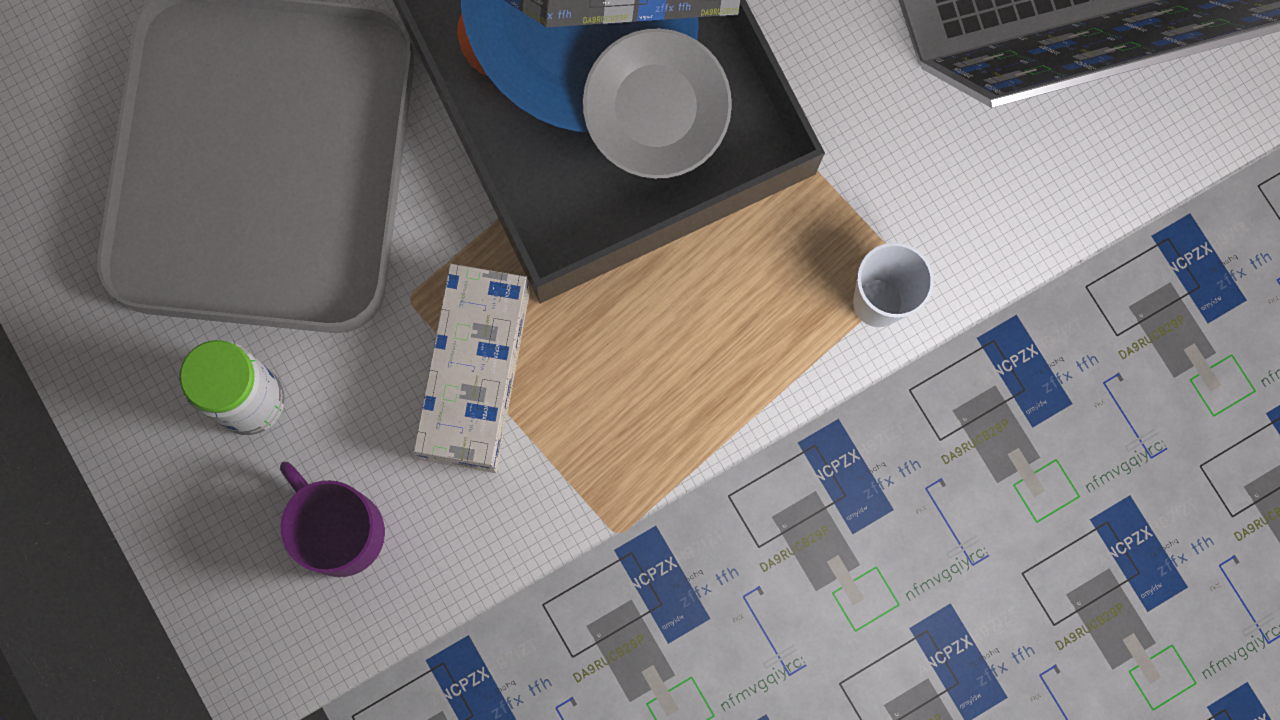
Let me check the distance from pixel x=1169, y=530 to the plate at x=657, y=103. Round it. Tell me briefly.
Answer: Approximately 3 ft.
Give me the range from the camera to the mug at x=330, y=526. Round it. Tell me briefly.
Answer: Around 5 ft.
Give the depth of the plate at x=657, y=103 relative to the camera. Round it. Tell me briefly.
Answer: The plate at x=657, y=103 sits about 5 ft away.
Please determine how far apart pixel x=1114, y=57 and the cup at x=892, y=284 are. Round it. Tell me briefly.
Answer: Roughly 1 ft in a straight line.
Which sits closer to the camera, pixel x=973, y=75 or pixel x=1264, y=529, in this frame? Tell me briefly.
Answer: It looks like pixel x=973, y=75 is nearer.
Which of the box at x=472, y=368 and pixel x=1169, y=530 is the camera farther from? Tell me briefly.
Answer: Pixel x=1169, y=530 is farther.
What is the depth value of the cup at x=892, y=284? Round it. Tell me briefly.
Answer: It's 6 ft away.
